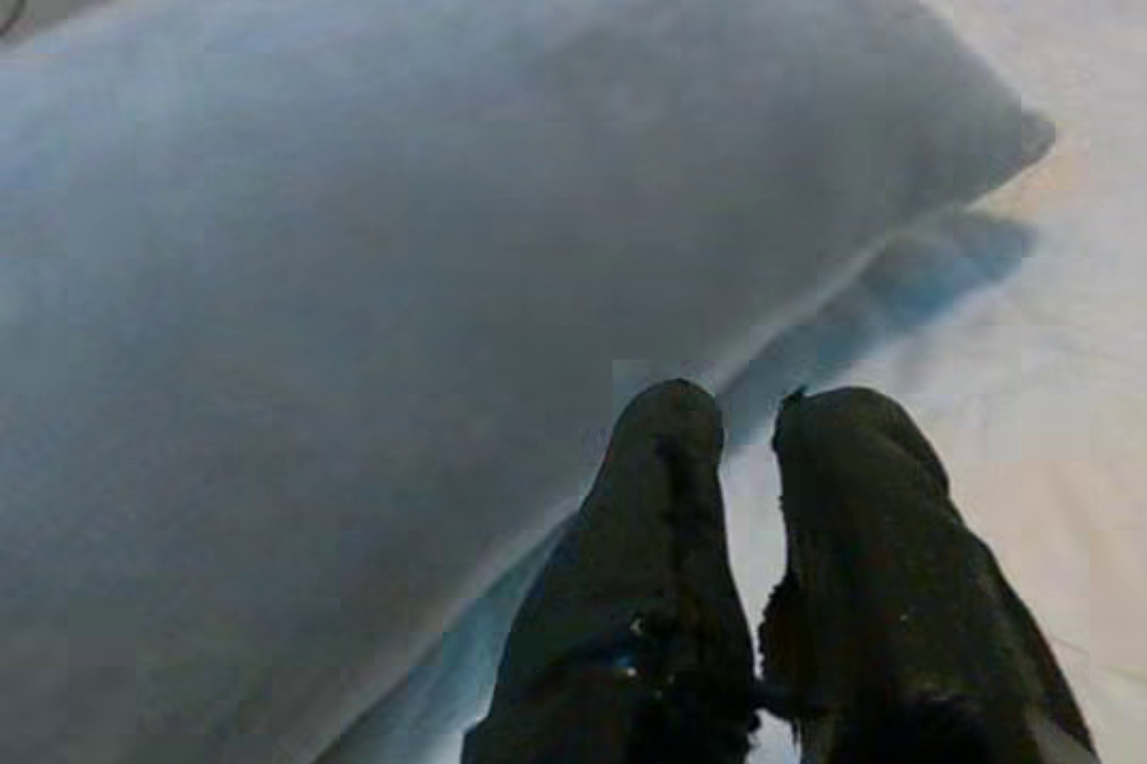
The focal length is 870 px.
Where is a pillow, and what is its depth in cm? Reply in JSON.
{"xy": [499, 130], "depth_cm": 19.1}
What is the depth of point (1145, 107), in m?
0.356
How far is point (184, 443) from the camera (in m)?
0.158
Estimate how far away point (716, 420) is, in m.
0.096
